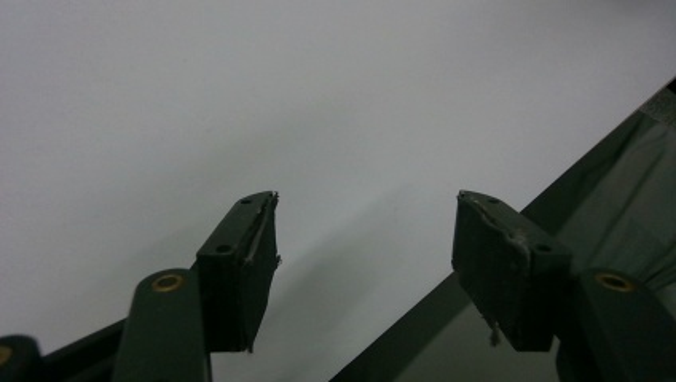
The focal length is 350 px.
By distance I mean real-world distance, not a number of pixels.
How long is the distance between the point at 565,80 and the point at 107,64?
250 millimetres

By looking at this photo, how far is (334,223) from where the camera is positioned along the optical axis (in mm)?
141

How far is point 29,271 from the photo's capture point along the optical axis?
0.385 feet

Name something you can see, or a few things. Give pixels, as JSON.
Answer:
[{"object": "dark metal rail", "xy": [445, 311]}]

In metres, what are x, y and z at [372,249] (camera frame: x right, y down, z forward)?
(0.014, 0.023, 0.139)

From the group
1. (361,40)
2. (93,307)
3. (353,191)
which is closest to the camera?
(93,307)

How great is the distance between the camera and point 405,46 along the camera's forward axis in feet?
0.653

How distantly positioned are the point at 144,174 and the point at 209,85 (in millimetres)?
54

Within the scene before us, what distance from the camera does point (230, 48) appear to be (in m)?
0.180

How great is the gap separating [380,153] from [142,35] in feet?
0.446

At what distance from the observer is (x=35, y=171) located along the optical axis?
0.441ft

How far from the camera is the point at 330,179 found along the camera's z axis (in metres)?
0.151

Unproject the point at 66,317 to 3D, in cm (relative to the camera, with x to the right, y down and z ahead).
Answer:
(-8.9, 4.1, 11.2)

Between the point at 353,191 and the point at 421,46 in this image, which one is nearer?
the point at 353,191

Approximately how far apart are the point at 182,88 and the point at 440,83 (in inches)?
5.22

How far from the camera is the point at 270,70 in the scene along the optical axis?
176 mm

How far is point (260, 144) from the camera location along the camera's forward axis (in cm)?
15.5

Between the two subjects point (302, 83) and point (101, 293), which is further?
point (302, 83)
